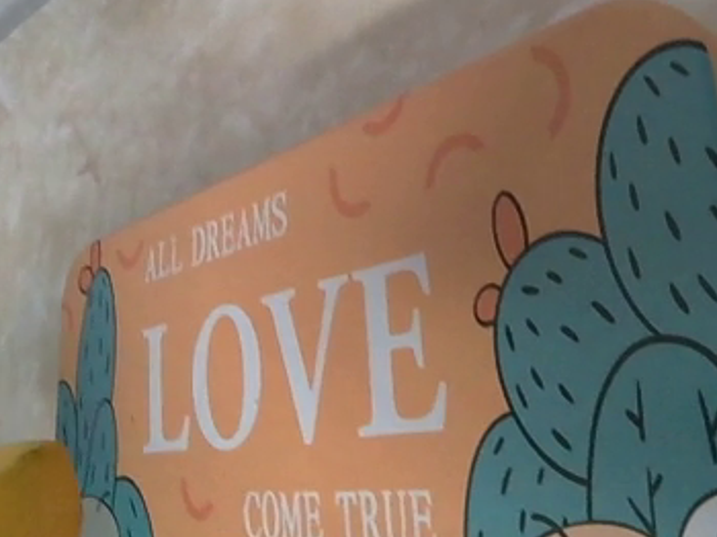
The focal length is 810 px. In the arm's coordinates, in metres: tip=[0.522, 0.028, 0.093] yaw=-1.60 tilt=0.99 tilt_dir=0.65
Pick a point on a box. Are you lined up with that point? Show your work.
Box: at (537, 363)
Spot straight below the gripper: (506, 477)
Offset right in the image ≈ 0.006 m
Offset up in the image ≈ 0.013 m
Image right, in the arm's axes = (cos(yaw), sin(yaw)) = (cos(-1.60), sin(-1.60)) = (-0.029, -1.000)
Image up, in the arm's axes = (-sin(yaw), cos(yaw)) = (1.000, -0.029)
Move = offset right · image right + offset up · image up = 0.006 · (-0.029, -1.000) + 0.013 · (1.000, -0.029) = (0.013, -0.006) m
Target = tip + move = (0.522, 0.028) + (0.013, -0.006) = (0.535, 0.022) m
Distance to move = √(0.013² + (-0.006)²) = 0.014 m
Lined up (within 0.02 m)? 0.014 < 0.02, so yes
